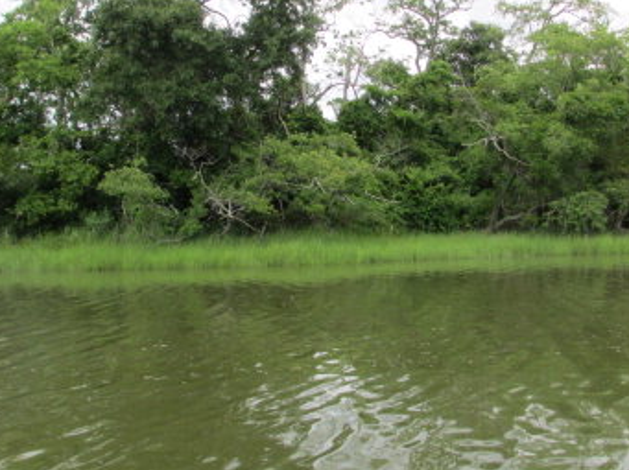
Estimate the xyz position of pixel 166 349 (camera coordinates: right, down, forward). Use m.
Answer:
(-1.85, 1.44, 9.86)

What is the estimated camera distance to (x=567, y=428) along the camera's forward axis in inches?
245

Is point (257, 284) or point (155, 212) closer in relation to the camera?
point (257, 284)

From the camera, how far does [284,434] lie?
6376mm

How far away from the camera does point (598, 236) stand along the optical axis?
24183 millimetres

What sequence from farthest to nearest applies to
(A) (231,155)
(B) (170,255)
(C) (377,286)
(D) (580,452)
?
(A) (231,155), (B) (170,255), (C) (377,286), (D) (580,452)

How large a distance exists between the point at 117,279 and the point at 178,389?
11172 millimetres

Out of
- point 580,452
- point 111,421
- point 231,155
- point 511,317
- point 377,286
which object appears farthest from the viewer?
point 231,155

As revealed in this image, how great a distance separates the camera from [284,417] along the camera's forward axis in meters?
6.81

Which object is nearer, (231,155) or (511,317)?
(511,317)

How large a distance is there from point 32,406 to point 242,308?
595 centimetres

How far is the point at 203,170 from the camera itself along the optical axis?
84.1 ft

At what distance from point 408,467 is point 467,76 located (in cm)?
2792

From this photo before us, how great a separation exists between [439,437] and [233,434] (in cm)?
169

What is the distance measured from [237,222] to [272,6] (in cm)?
698

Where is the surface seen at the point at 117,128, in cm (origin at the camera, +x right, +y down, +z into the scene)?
(-654, -359, 2583)

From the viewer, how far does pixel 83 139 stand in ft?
87.9

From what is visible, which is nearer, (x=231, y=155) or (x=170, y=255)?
(x=170, y=255)

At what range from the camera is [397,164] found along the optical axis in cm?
2839

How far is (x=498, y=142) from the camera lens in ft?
89.4

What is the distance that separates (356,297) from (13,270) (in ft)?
35.0

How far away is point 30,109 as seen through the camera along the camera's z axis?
2787 centimetres

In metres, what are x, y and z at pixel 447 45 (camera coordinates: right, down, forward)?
(5.72, -8.18, 32.14)
